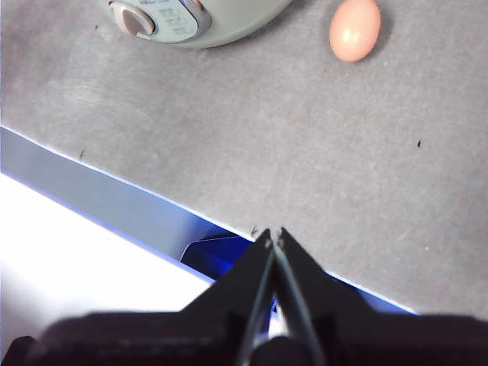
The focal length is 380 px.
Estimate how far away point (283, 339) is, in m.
0.074
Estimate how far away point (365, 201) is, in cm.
32.3
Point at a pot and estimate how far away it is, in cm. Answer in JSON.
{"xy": [202, 2], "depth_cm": 31.1}
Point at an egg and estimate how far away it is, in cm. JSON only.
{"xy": [354, 28], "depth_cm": 32.1}
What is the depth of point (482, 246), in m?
0.291
